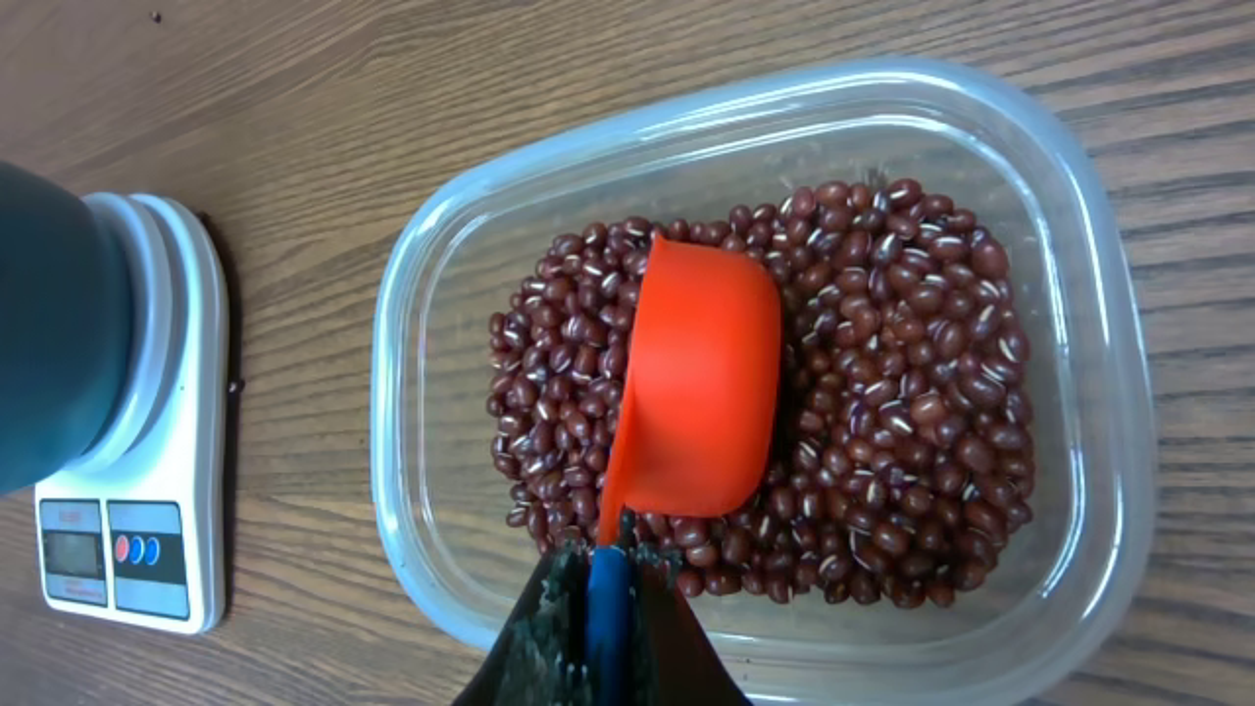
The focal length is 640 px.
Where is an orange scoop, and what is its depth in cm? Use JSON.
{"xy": [702, 361], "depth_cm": 12.1}
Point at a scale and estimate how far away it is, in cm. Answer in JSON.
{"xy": [128, 506], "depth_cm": 31.2}
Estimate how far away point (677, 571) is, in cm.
14.5
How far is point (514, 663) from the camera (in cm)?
6.1
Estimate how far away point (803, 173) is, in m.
0.140
